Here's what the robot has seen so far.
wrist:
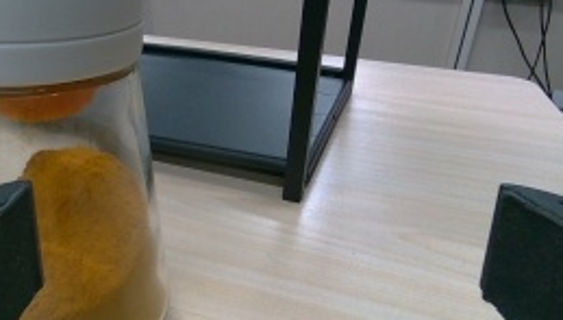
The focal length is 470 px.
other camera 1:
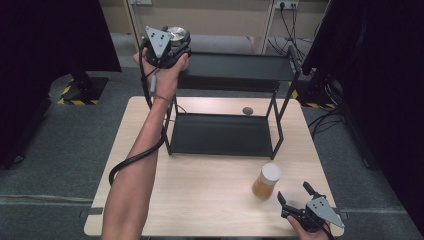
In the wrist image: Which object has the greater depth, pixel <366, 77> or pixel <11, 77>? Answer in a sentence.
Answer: Of pixel <366, 77> and pixel <11, 77>, the more remote from the camera is pixel <366, 77>.
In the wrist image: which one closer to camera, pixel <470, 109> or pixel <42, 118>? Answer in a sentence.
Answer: Pixel <470, 109> and pixel <42, 118> differ in depth, and the closer of them is pixel <42, 118>.
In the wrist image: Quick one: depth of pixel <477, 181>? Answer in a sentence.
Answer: Pixel <477, 181> has a depth from the camera of 35.7 centimetres.
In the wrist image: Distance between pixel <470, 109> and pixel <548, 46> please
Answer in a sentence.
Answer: The distance of pixel <470, 109> from pixel <548, 46> is about 129.5 centimetres.
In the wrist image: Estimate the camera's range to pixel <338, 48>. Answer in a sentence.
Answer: The distance between the lens and pixel <338, 48> is 166.0 centimetres.
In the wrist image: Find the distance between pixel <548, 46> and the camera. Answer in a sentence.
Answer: The distance between the camera and pixel <548, 46> comes out to 158.6 centimetres.
